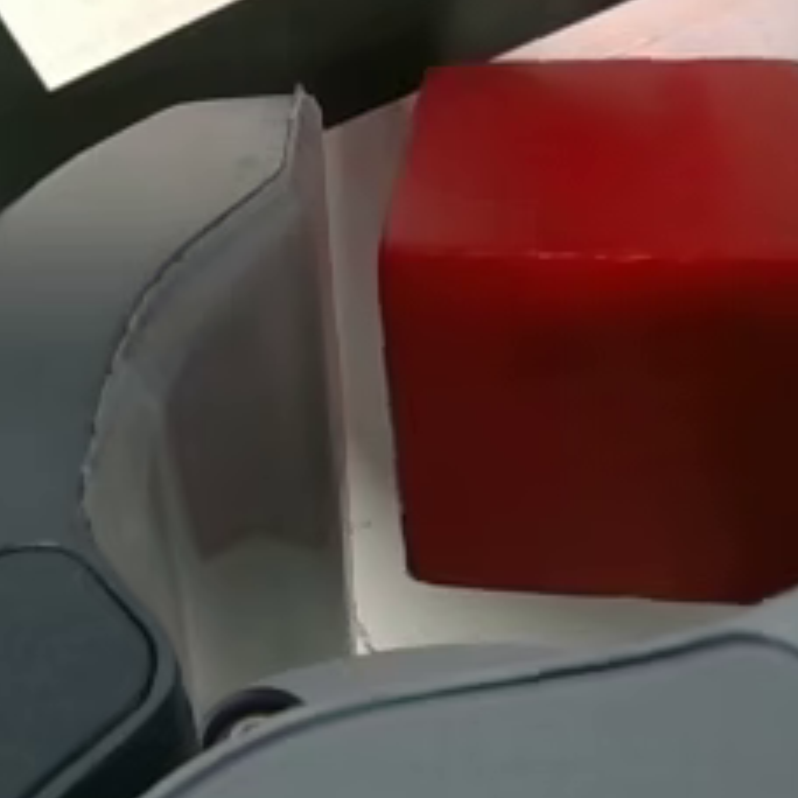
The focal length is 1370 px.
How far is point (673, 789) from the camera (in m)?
0.057
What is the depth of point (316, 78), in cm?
15.6
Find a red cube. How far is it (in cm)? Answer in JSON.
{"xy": [614, 320], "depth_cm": 11.5}
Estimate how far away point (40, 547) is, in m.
0.076
